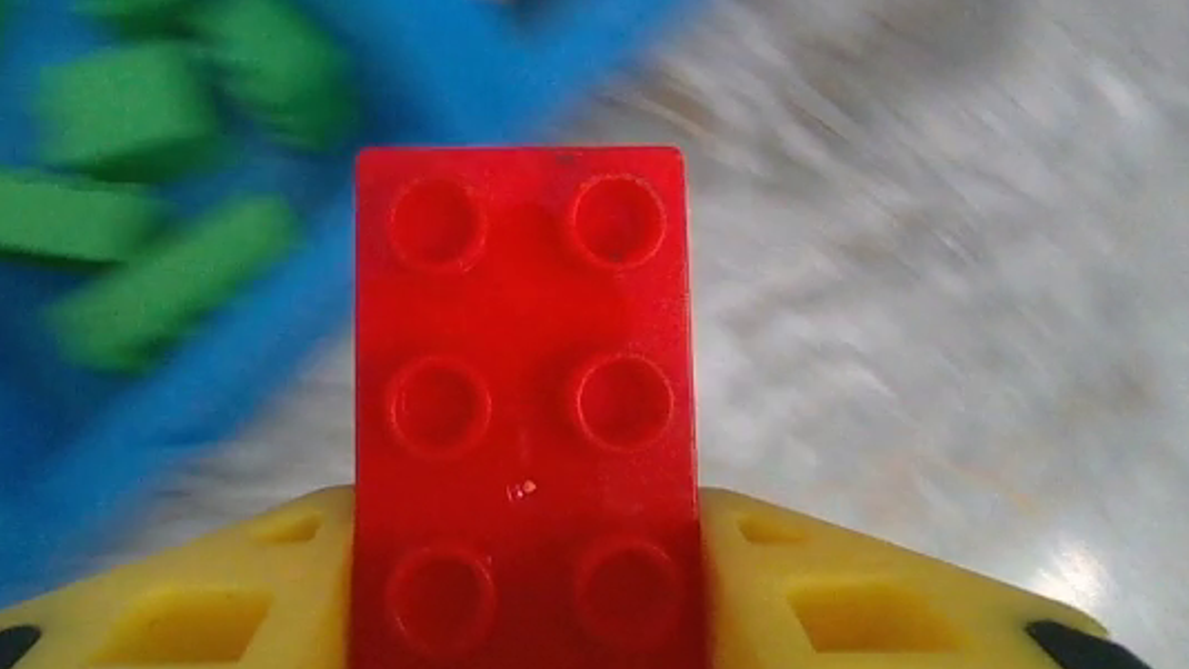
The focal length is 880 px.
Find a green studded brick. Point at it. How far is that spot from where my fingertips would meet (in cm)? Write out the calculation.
Where the fingertips would meet: pixel (525, 538), depth ≈ 9.3 cm
Green studded brick: pixel (134, 310), depth ≈ 23.2 cm
Forward = object depth - fingertip depth = 23.2 - 9.3 = 13.9 cm
Right of the fingertips ≈ -10.2 cm
Down from the fingertips ≈ -0.8 cm
Distance = √(forward² + right² + down²) = √(13.9² + (-10.2)² + (-0.8)²) = 17.3 cm
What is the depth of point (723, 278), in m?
0.27
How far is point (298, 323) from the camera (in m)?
0.22
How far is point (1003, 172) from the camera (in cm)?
28.1
